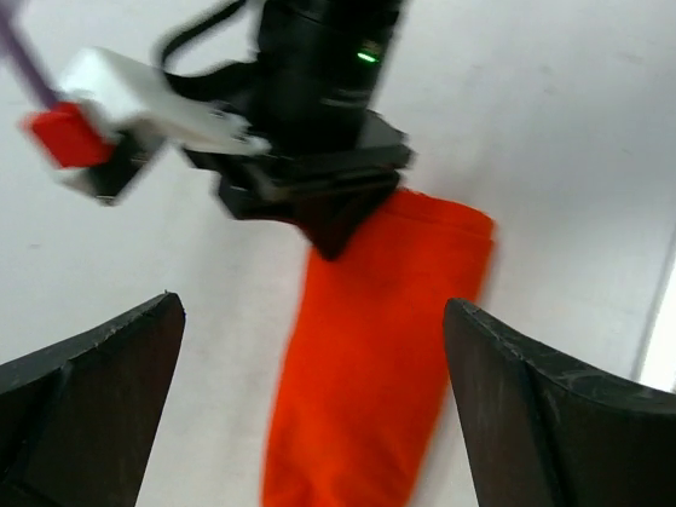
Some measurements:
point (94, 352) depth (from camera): 9.7 cm
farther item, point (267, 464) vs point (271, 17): point (267, 464)
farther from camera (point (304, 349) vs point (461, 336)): point (304, 349)
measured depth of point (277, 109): 19.4 cm
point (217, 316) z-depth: 38.8 cm
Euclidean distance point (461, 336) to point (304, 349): 17.9 cm
